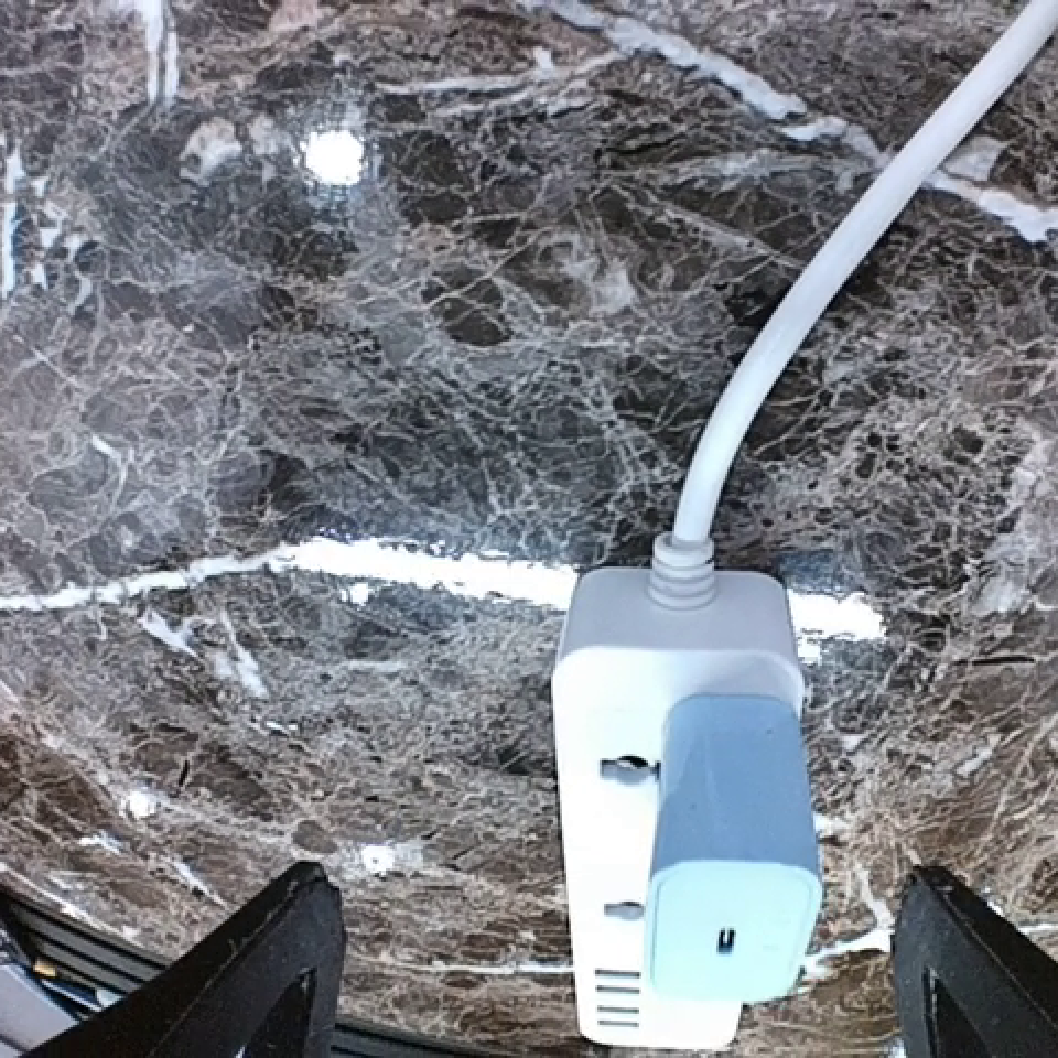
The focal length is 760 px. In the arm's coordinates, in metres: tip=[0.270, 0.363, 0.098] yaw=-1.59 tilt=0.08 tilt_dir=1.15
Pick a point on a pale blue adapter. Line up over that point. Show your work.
Pale blue adapter: at (735, 876)
Going straight down, the gripper lands at: (642, 695)
Error right in the picture ≈ 0.016 m
Error up in the picture ≈ -0.004 m
Picture right, in the arm's axes = (cos(yaw), sin(yaw)) = (cos(-1.59), sin(-1.59)) = (-0.019, -1.000)
Picture up, in the arm's axes = (-sin(yaw), cos(yaw)) = (1.000, -0.019)
Move = error right · picture right + error up · picture up = 0.016 · (-0.019, -1.000) + (-0.004) · (1.000, -0.019) = (-0.004, -0.016) m
Target = tip + move = (0.270, 0.363) + (-0.004, -0.016) = (0.266, 0.347) m
Length of the move = √((-0.004)² + (-0.016)²) = 0.016 m
Lined up to begin with (within 0.02 m)? 0.016 < 0.02, so yes
